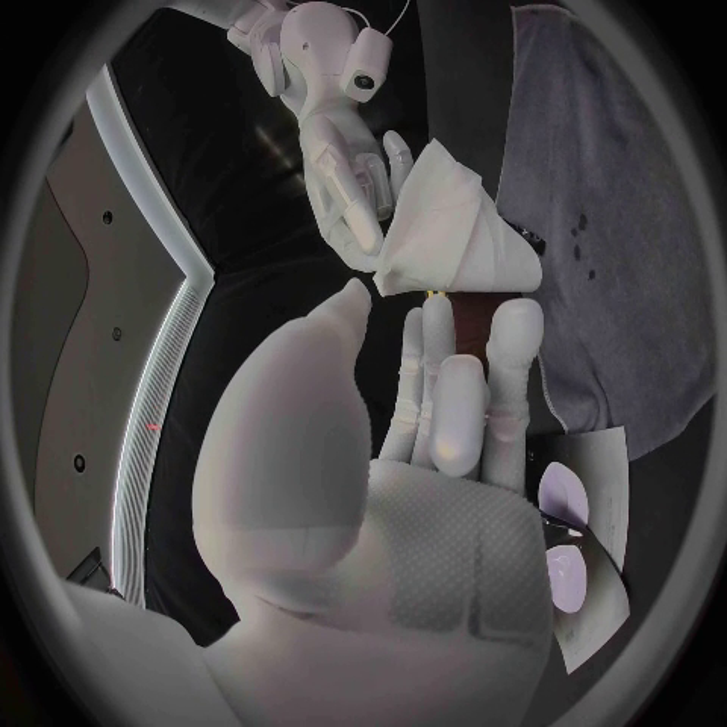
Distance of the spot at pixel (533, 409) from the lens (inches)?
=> about 8.4 inches
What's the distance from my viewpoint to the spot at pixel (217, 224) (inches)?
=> about 35.7 inches
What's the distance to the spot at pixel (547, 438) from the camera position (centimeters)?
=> about 18.5 centimeters
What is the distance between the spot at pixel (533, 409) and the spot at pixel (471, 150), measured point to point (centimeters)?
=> about 35.4 centimeters
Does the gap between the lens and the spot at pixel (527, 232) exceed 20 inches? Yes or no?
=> no
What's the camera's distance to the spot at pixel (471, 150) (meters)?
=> about 0.259 meters
